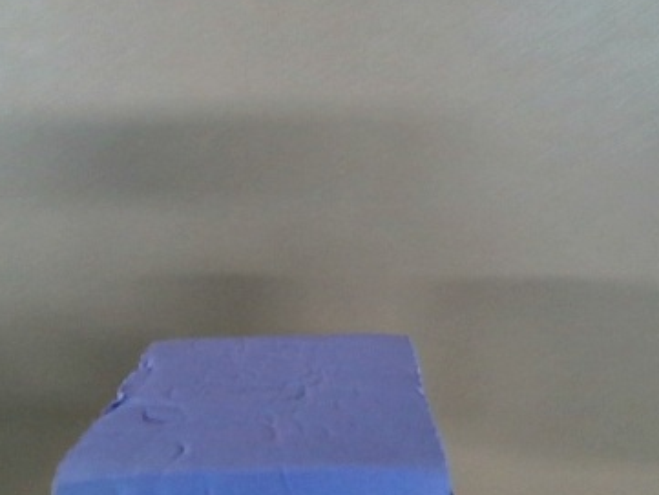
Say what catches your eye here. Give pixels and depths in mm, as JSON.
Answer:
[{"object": "purple block", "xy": [254, 457], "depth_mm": 110}]

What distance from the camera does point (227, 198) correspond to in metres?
0.255

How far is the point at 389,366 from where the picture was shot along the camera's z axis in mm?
150

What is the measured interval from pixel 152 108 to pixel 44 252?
0.234 ft

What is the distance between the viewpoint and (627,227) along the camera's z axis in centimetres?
23.9

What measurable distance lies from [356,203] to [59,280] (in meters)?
0.119

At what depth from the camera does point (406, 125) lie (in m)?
0.240

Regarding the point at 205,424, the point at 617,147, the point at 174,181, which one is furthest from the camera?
the point at 174,181

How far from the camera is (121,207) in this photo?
261 mm

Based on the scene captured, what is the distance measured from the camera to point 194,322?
0.878 ft

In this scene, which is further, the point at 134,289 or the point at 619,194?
the point at 134,289

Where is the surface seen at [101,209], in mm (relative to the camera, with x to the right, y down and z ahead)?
(-85, -15, 262)

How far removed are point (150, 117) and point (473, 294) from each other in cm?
13.1

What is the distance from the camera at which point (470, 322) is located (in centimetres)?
25.4

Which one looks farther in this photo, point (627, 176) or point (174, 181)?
point (174, 181)

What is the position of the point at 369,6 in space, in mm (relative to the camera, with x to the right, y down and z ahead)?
(13, -81, 233)

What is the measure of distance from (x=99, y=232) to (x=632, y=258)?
191 mm

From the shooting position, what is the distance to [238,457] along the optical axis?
11.0 centimetres
